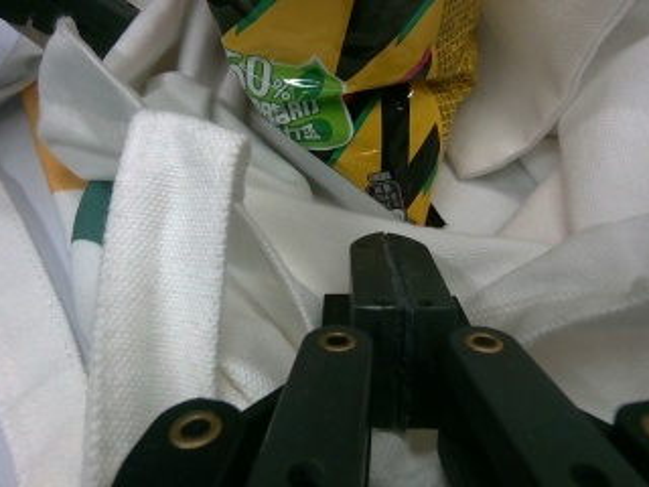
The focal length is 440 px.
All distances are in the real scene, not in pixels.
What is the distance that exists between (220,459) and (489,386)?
0.118 feet

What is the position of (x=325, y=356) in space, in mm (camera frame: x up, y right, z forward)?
(-17, 0, 68)

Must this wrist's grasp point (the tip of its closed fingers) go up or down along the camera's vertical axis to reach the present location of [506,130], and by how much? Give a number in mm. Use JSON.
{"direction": "up", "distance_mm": 46}

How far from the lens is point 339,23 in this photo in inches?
4.71

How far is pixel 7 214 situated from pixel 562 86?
195 mm

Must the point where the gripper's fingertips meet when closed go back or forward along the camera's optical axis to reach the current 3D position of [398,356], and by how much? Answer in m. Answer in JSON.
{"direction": "back", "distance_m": 0.033}

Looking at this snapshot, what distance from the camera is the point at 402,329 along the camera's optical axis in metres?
0.078

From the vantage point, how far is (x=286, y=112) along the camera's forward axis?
0.455ft

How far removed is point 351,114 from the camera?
13.7cm

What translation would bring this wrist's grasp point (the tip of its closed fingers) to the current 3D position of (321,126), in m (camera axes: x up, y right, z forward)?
(0.043, -0.016, 0.028)

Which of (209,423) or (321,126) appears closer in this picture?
(209,423)

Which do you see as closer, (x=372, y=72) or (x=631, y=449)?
(x=631, y=449)

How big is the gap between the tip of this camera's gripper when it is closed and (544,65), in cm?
8.5

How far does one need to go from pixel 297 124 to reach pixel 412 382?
0.092 metres

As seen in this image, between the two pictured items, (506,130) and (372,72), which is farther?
(506,130)

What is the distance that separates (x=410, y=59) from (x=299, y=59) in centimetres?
3.2

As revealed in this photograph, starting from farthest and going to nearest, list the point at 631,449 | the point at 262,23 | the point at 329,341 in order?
1. the point at 262,23
2. the point at 329,341
3. the point at 631,449

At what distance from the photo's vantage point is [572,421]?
5.2 cm

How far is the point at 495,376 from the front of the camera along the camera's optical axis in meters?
0.061

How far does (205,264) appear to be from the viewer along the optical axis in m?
0.088

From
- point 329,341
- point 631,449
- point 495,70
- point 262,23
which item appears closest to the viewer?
point 631,449

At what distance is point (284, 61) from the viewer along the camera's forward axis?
0.425 feet

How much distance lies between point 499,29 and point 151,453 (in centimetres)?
15.4

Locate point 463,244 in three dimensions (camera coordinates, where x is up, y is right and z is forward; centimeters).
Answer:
(0.0, 3.8, 11.9)

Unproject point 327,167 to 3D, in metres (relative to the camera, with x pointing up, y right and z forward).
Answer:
(0.024, 0.001, 0.142)

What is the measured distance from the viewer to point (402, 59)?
12.5 cm

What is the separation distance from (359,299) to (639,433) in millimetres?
46
